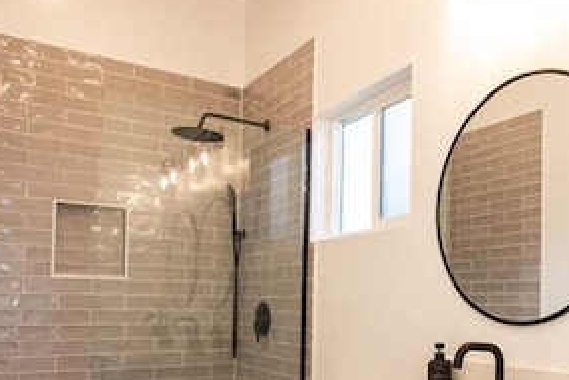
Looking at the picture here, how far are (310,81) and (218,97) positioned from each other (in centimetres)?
88

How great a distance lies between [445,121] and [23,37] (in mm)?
2221

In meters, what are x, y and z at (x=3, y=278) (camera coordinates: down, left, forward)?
(0.43, 1.28, 2.98)

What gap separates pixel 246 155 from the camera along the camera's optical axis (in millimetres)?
3231

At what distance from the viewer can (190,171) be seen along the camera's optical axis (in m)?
3.09

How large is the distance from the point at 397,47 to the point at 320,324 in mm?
1177

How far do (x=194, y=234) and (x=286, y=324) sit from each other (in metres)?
0.67

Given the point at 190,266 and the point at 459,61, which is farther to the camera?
the point at 190,266

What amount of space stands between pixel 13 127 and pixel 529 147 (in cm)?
248

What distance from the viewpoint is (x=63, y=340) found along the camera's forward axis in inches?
119

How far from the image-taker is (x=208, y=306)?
2.99 metres

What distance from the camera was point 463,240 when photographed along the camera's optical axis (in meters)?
1.74

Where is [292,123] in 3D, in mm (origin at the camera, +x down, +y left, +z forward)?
(-311, -60, 2957)

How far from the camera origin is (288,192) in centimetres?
286

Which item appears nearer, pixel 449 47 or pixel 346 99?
pixel 449 47

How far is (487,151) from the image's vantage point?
1698 mm

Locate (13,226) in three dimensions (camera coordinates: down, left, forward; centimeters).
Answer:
(19, 124, 303)

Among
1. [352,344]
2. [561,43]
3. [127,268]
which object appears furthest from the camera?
[127,268]

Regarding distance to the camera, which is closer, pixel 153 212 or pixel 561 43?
pixel 561 43

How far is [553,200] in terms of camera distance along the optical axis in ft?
4.81

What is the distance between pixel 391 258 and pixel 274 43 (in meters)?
1.59

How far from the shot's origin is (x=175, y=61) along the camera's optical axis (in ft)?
11.4

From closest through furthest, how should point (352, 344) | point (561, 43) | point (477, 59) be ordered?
point (561, 43)
point (477, 59)
point (352, 344)
